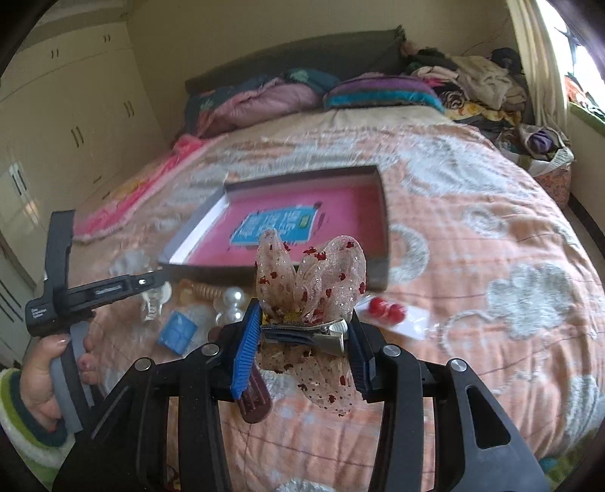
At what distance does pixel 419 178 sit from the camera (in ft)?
1.19

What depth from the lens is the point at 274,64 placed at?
1.59 m

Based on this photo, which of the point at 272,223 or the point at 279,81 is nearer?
the point at 272,223

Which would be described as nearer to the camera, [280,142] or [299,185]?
[299,185]

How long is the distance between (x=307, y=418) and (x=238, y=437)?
0.209ft

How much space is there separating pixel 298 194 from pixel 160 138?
9.740 feet

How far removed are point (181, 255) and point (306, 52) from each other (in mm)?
2068

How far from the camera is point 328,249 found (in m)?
0.13

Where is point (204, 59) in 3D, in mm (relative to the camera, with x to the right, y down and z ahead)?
(-1017, -1998, 1685)

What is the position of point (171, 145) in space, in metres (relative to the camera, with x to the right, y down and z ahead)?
(-1.654, -1.312, 2.416)

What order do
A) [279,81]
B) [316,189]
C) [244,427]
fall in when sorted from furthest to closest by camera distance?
[279,81] > [316,189] > [244,427]

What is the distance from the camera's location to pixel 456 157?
40.4cm

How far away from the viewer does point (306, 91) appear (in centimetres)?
111.7

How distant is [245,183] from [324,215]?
0.19m

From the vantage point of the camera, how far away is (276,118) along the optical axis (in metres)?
1.23

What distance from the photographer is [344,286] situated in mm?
112

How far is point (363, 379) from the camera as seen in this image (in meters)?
0.07

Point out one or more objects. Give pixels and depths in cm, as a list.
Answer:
- orange ribbed clip (200, 291): 25.8 cm
- brown clip (257, 397): 16.0 cm
- packet (386, 310): 18.0 cm
- headboard (359, 55): 139.1 cm
